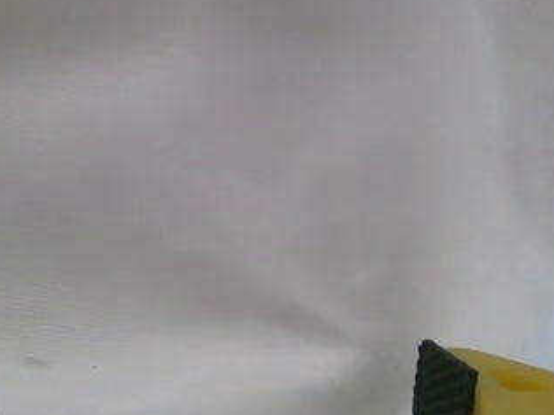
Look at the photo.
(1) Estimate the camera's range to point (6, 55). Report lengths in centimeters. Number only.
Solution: 14.4
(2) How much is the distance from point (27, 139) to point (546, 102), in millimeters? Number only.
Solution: 173
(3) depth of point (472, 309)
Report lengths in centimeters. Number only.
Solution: 24.2
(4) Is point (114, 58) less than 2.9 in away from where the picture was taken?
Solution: No.
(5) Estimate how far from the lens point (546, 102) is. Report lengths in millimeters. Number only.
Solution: 240
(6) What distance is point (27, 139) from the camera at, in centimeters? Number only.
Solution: 15.0
